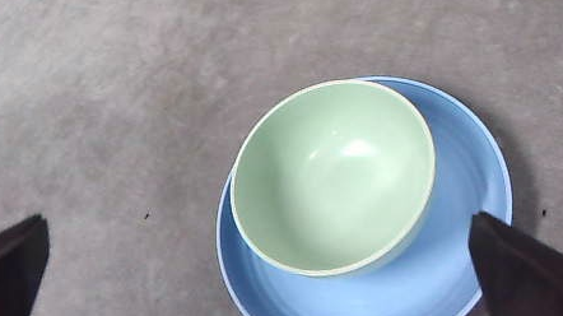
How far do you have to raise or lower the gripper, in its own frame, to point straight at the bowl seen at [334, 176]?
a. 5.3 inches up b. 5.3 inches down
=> b. 5.3 inches down
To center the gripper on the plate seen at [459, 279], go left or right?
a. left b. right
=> b. right
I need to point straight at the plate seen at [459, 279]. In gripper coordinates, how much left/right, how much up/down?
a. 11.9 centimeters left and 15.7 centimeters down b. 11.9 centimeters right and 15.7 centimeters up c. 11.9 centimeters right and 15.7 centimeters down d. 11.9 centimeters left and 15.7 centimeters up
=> c. 11.9 centimeters right and 15.7 centimeters down
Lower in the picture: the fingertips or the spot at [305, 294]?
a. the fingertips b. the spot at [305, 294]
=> b. the spot at [305, 294]
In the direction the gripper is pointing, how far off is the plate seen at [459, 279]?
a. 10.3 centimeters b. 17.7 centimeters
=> b. 17.7 centimeters
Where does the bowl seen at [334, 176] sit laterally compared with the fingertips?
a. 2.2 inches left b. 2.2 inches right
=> b. 2.2 inches right
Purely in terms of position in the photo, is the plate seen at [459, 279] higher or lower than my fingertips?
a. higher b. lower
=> b. lower
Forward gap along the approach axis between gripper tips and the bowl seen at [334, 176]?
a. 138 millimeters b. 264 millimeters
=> b. 264 millimeters
